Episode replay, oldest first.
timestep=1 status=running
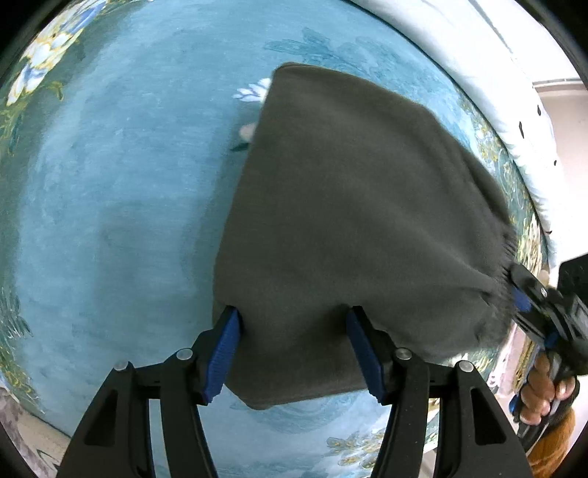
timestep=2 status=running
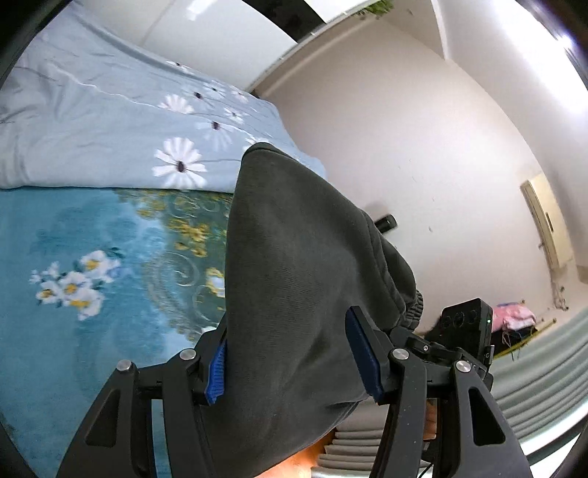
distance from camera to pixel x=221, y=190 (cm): 73.6
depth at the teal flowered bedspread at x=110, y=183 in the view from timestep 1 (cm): 13.3
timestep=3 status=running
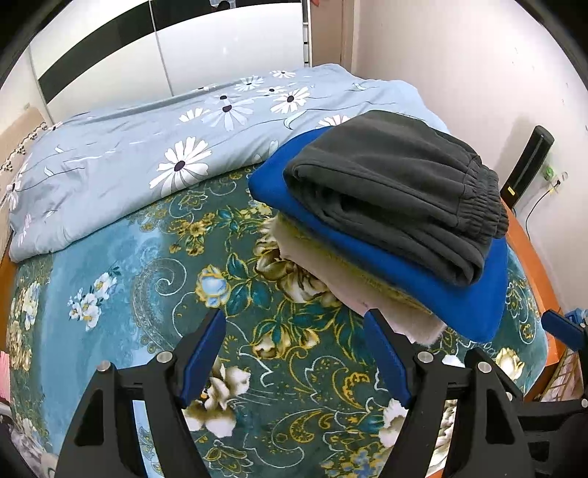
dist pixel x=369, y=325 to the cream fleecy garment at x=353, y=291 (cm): 23.4
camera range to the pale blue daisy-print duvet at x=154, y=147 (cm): 61.5
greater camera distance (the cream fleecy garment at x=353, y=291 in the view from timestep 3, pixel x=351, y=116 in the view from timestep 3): pixel x=351, y=116 in the view from timestep 3
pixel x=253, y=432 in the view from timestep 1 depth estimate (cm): 19.3
